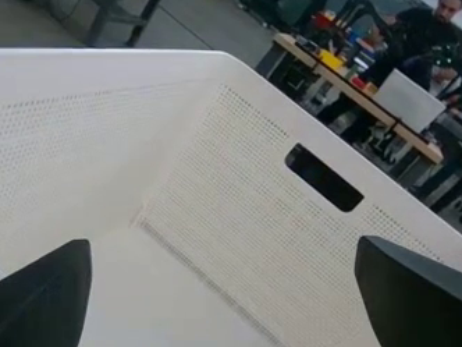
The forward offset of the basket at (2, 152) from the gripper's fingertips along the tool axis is 120 mm.
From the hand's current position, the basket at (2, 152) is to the left.
